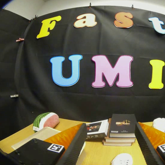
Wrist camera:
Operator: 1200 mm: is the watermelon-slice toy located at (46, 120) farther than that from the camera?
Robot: no
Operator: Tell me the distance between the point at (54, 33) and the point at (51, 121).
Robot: Measured point to point, the point at (54, 33) and the point at (51, 121) are 1010 mm apart.
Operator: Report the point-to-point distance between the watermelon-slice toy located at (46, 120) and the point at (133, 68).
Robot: The distance separating the watermelon-slice toy located at (46, 120) and the point at (133, 68) is roughly 897 mm.
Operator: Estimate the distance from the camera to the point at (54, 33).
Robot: In this image, the depth of the point at (54, 33) is roughly 986 mm.
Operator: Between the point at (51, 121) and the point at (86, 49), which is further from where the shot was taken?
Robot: Measured from the camera, the farther of the point at (86, 49) and the point at (51, 121) is the point at (86, 49).
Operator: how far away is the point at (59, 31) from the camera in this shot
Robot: Looking through the camera, the point at (59, 31) is about 970 mm away.
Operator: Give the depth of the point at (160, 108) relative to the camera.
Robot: The distance from the camera to the point at (160, 108) is 740 mm.
